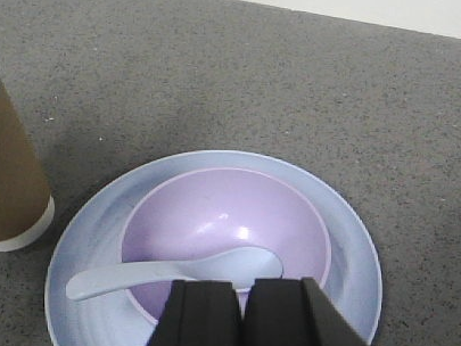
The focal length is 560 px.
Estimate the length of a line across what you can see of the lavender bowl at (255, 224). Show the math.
Real span ≈ 12.6 cm
Opposite edges: (134, 209), (327, 233)
Apparent span = √((327 - 134)² + (233 - 209)²) = 194 px
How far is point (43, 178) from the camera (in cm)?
39.3
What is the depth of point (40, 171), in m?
0.38
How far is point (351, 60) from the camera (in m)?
0.59
